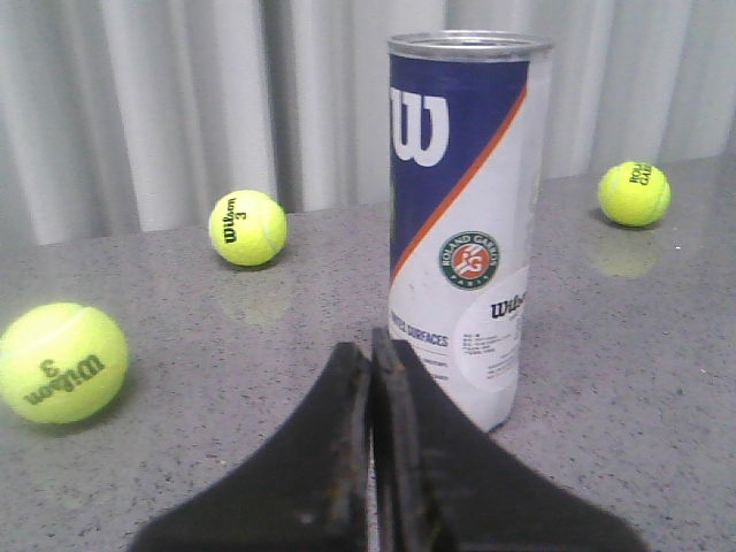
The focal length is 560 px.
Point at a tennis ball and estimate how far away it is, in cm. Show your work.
Pixel: (64, 350)
Edge pixels: (63, 303), (63, 422)
Apparent span = 422 - 303 = 119 px
Actual span ≈ 6.5 cm
Distance from the camera = focal length × actual span / apparent span = 560 × 6.5 / 119 = 30.6 cm
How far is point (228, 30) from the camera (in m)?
0.56
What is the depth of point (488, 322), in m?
0.28
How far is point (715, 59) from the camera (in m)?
0.80
